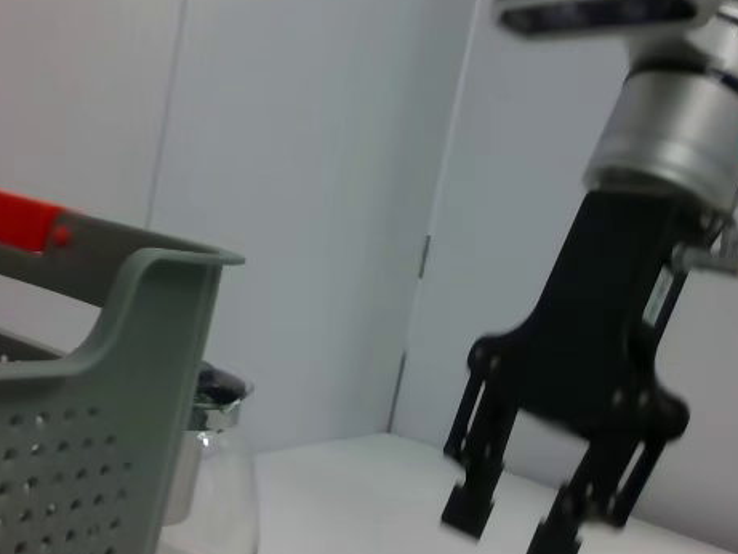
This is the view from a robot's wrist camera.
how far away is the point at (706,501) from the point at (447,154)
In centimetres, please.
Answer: 40 cm
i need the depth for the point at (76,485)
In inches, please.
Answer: It's about 12 in away.
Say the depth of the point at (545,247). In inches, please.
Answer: About 37 in from the camera.
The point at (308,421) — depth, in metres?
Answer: Close to 0.87 m.
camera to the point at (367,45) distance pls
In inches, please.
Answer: Around 32 in.
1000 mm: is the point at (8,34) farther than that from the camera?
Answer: No.
